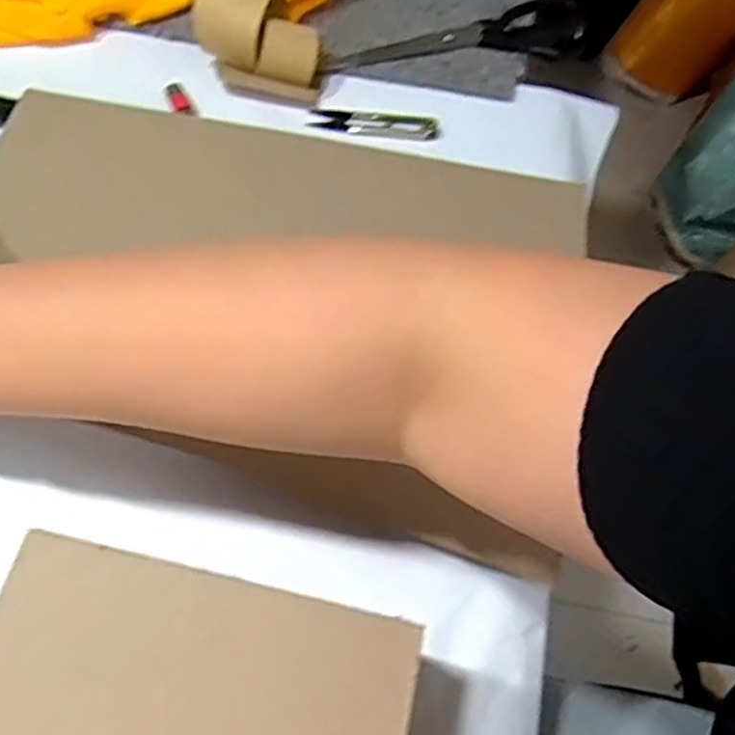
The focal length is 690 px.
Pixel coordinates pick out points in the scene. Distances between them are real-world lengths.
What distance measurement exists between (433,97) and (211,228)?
21.0 cm

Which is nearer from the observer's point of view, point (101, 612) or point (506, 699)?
point (101, 612)

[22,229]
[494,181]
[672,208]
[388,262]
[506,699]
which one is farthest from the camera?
[672,208]

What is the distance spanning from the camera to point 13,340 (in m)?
0.287

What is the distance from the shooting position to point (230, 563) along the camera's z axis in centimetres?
39.0

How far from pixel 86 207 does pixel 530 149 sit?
0.349m

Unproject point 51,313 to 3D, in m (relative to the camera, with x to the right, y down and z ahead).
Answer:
(-0.133, -0.023, 0.286)

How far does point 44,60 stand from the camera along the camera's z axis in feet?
1.828

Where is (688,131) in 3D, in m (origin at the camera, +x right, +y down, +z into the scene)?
(0.680, -0.500, 1.472)

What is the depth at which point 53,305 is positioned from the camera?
0.287 meters

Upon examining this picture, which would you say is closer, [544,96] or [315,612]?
[315,612]

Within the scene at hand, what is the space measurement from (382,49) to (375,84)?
0.028 metres

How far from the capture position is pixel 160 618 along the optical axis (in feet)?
0.899

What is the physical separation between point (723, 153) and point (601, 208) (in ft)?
0.785

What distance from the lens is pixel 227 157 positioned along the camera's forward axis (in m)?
0.521

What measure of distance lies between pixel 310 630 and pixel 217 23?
1.466 ft

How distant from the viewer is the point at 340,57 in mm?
565

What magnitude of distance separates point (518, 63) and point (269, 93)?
21.2cm

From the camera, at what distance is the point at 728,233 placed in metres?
1.281

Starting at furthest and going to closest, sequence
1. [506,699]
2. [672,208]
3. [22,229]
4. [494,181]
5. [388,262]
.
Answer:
[672,208] → [494,181] → [22,229] → [506,699] → [388,262]

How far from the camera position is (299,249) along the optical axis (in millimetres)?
268

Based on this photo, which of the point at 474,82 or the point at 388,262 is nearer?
the point at 388,262

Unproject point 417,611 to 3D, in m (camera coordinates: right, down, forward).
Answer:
(0.028, 0.136, 0.386)
